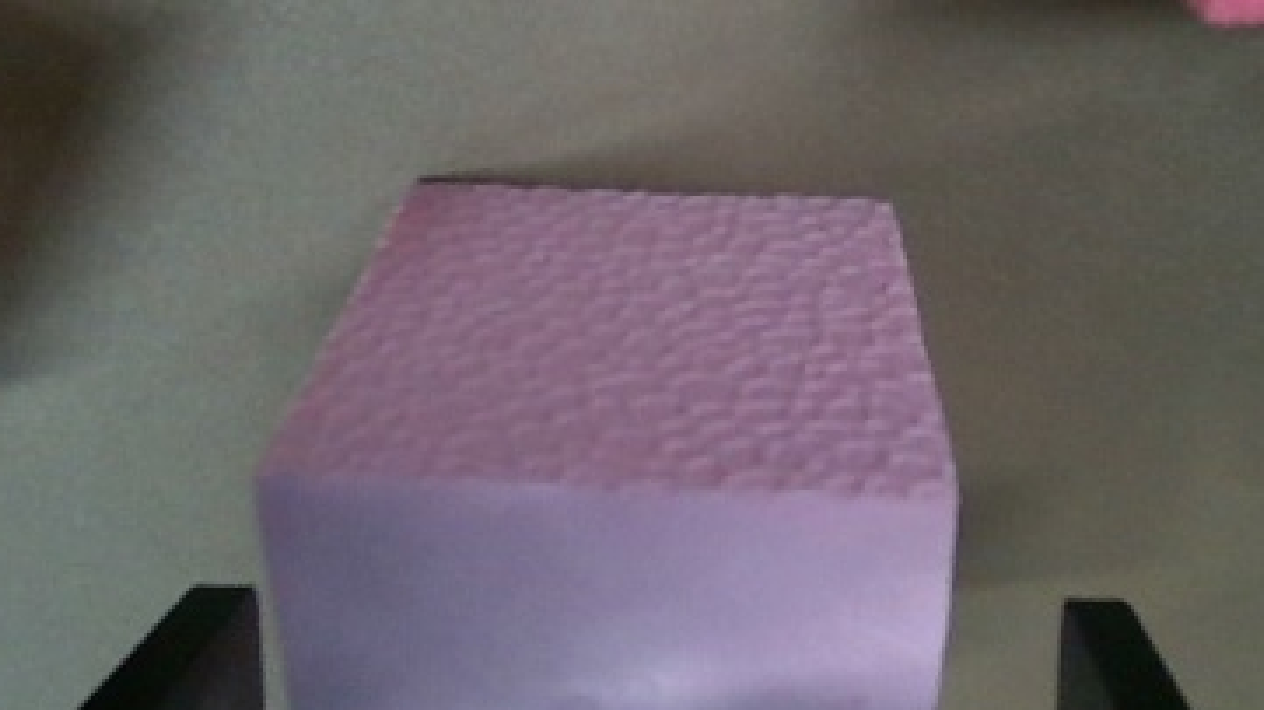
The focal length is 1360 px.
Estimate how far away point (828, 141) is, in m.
0.164
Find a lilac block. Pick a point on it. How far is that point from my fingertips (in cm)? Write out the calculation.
Where the fingertips would meet: at (661, 667), depth: about 16.4 cm
Lilac block: at (614, 526), depth: about 11.0 cm
Forward = object depth - fingertip depth = 11.0 - 16.4 = -5.4 cm
Right of the fingertips: about 0.0 cm
Down from the fingertips: about -3.2 cm
Distance = sqrt(forward^2 + right^2 + down^2) = sqrt((-5.4)^2 + 0.0^2 + (-3.2)^2) = 6.3 cm
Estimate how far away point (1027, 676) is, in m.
0.195
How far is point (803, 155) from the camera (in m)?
0.165
